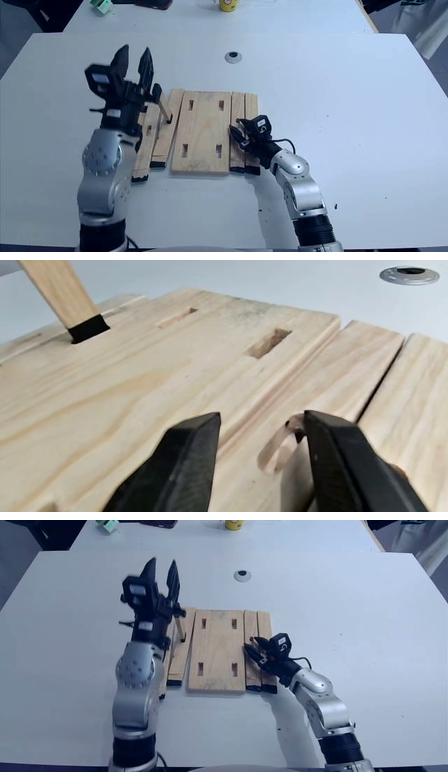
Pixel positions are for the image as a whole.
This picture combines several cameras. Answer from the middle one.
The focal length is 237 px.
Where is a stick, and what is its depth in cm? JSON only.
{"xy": [51, 265], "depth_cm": 15.7}
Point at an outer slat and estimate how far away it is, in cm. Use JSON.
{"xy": [430, 383], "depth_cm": 12.1}
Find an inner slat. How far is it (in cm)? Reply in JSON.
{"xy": [345, 359], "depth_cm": 13.8}
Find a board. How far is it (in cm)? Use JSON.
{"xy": [157, 368], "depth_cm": 14.4}
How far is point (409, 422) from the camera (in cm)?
10.5
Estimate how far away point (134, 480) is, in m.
0.060
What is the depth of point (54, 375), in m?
0.151
